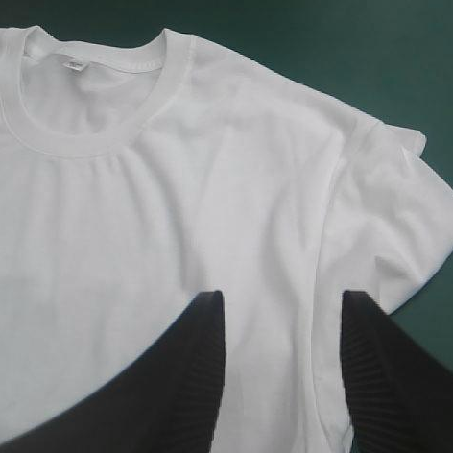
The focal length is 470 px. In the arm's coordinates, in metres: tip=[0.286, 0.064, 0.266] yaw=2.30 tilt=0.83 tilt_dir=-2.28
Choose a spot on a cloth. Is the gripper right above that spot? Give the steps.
Cloth: at (159, 212)
Going straight down, the gripper lands at: (315, 387)
Error right in the image ≈ -0.111 m
Error up in the image ≈ 0.118 m
Image right, in the arm's axes = (cos(yaw), sin(yaw)) = (cos(2.30), sin(2.30)) = (-0.666, 0.746)
Image up, in the arm's axes = (-sin(yaw), cos(yaw)) = (-0.746, -0.666)
Move = error right × image right + error up × image up = -0.111 × (-0.666, 0.746) + 0.118 × (-0.746, -0.666) = (-0.014, -0.161) m
New position = tip + move = (0.286, 0.064) + (-0.014, -0.161) = (0.272, -0.097) m
Length of the move = √((-0.014)² + (-0.161)²) = 0.162 m
Lined up (within 0.02 m)? 0.162 ≥ 0.02, so no
